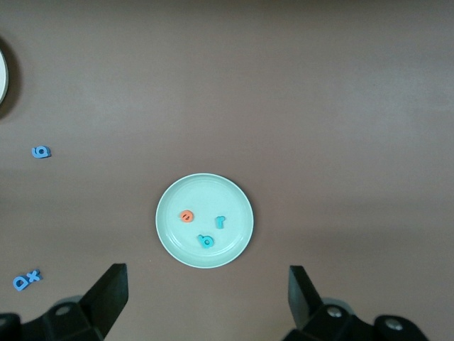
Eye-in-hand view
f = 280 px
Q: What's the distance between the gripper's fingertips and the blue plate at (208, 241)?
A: 16.5 in
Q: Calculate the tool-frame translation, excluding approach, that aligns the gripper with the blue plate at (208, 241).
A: left: 1.1 in; down: 5.3 in
